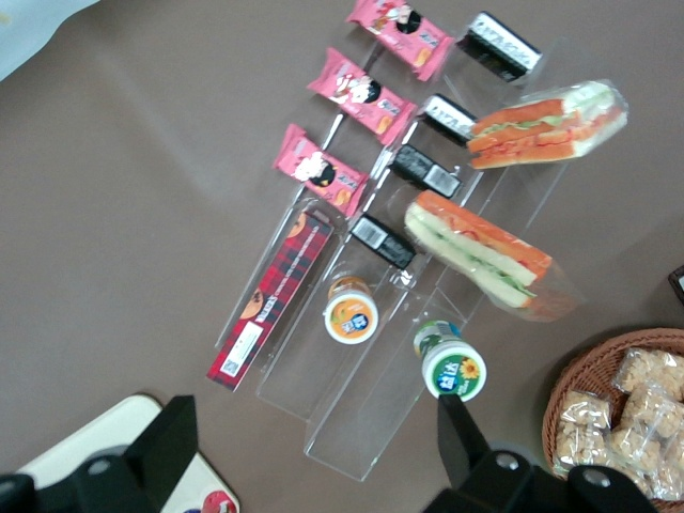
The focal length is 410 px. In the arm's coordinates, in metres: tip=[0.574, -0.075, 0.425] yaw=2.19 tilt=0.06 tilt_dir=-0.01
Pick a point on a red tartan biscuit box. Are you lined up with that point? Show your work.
Red tartan biscuit box: pixel (310, 234)
Spot straight below the gripper: (351, 244)
Gap right in the image ≈ -0.043 m
Gap up in the image ≈ 0.023 m
Image right, in the arm's axes = (cos(yaw), sin(yaw)) = (cos(2.19), sin(2.19)) = (-0.580, 0.814)
Image up, in the arm's axes = (-sin(yaw), cos(yaw)) = (-0.814, -0.580)
Move = gap right × image right + gap up × image up = -0.043 × (-0.580, 0.814) + 0.023 × (-0.814, -0.580) = (0.006, -0.048) m
Target = tip + move = (0.574, -0.075) + (0.006, -0.048) = (0.580, -0.123) m
Distance to move = √(0.006² + (-0.048)²) = 0.048 m
Lined up (within 0.02 m)? 0.048 ≥ 0.02, so no
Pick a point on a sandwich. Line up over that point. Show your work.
Sandwich: pixel (563, 123)
Spot straight below the gripper: (351, 244)
Gap right in the image ≈ 0.169 m
Gap up in the image ≈ 0.122 m
Image right, in the arm's axes = (cos(yaw), sin(yaw)) = (cos(2.19), sin(2.19)) = (-0.580, 0.814)
Image up, in the arm's axes = (-sin(yaw), cos(yaw)) = (-0.814, -0.580)
Move = gap right × image right + gap up × image up = 0.169 × (-0.580, 0.814) + 0.122 × (-0.814, -0.580) = (-0.197, 0.067) m
Target = tip + move = (0.574, -0.075) + (-0.197, 0.067) = (0.377, -0.008) m
Distance to move = √((-0.197)² + 0.067²) = 0.208 m
Lined up before moving (within 0.02 m)? 0.208 ≥ 0.02, so no
